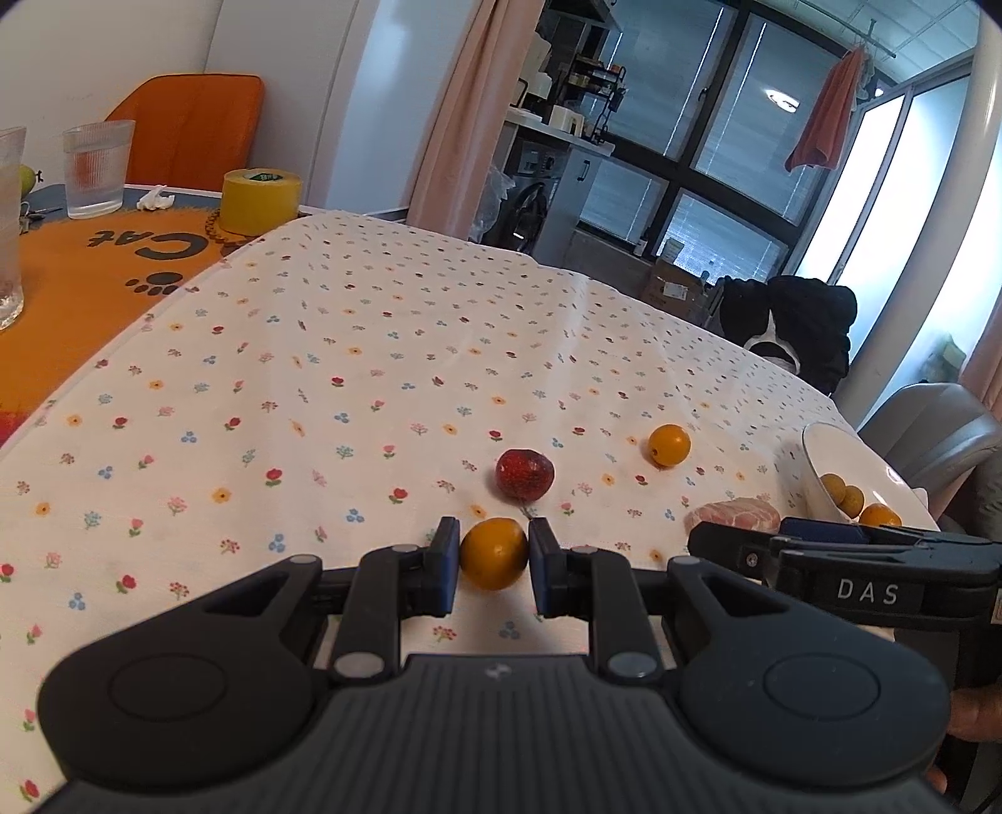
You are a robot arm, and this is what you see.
Operator: Would a person carrying the orange fruit @ (495, 546) over to the white plate @ (836, 450) have to move it toward the right or the left side of the photo?
Robot: right
Operator: With respect to the white plate @ (836, 450), is the red fruit @ (523, 473) on the right or the left as seen in the photo?
Robot: left
Operator: If the white plate @ (836, 450) is the reference, is the red fruit @ (523, 473) farther from the camera or closer?
Robot: closer
Operator: Is the red fruit @ (523, 473) narrower than a width of 5 centimeters?
Robot: yes
